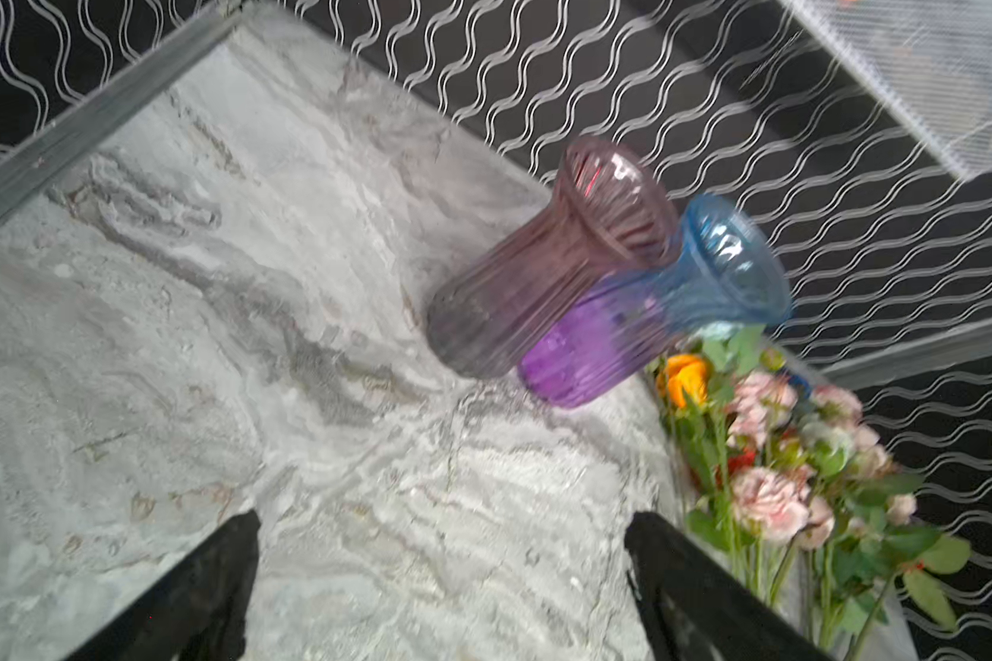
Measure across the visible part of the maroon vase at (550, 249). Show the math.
True size ≈ 22.1 cm
Edges: (427, 331), (655, 181)
Size in the image = √((655 − 427)² + (331 − 181)²) = 273 px
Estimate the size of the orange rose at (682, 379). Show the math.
True size ≈ 6.4 cm
Edges: (682, 354), (682, 407)
Size in the image = 407 − 354 = 53 px
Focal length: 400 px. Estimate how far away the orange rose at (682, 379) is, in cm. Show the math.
Distance from the camera = focal length × true size / size in the image = 400 × 6.4 / 53 = 48.3 cm
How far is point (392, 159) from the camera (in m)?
0.486
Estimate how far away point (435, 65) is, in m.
0.553
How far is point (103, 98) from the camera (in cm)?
38.0
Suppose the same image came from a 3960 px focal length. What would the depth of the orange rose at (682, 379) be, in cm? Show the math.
Distance from the camera = focal length × true size / size in the image = 3960 × 6.4 / 53 = 478.2 cm
